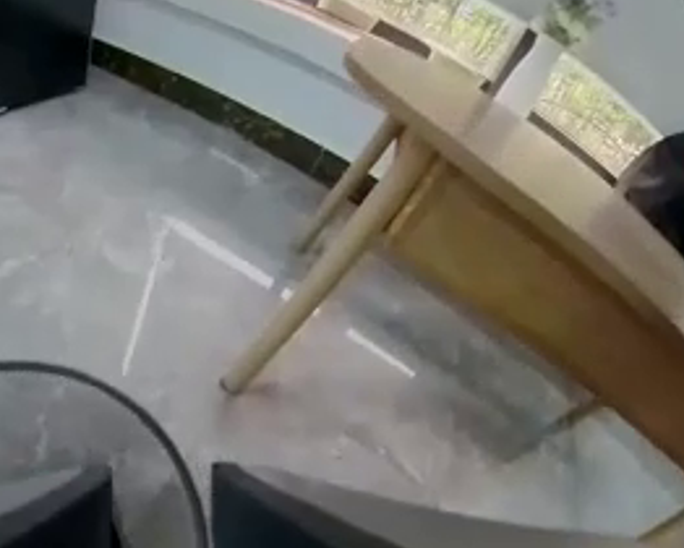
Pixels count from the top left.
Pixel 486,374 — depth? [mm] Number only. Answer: 967
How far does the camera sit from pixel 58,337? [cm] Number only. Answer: 45.2
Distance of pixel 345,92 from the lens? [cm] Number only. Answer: 100.8
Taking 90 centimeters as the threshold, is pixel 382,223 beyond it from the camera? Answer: no
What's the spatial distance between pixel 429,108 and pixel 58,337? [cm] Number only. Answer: 53.8
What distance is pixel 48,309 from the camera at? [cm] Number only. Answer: 46.8
